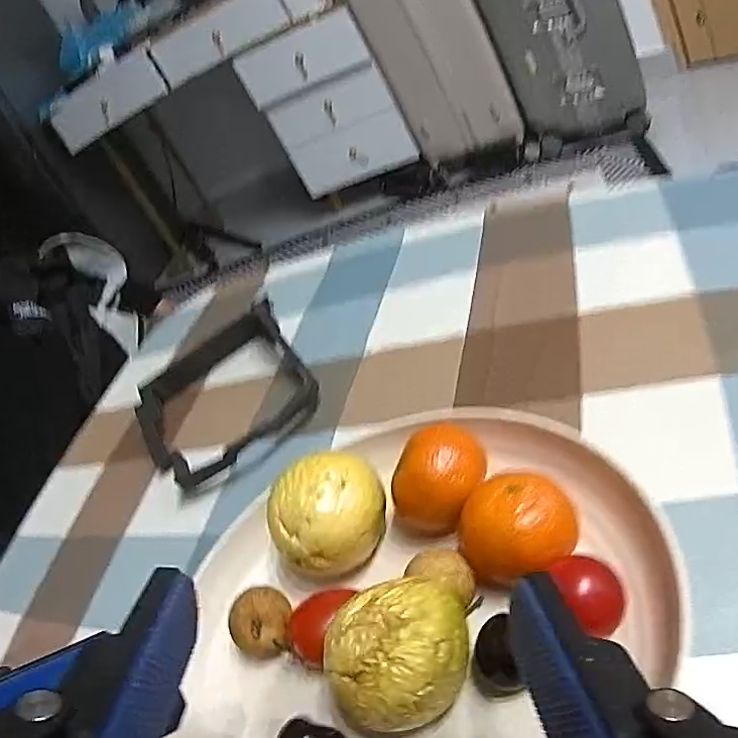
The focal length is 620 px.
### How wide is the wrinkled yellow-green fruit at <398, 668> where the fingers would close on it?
4.9 centimetres

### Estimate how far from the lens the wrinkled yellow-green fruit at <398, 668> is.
19.0 centimetres

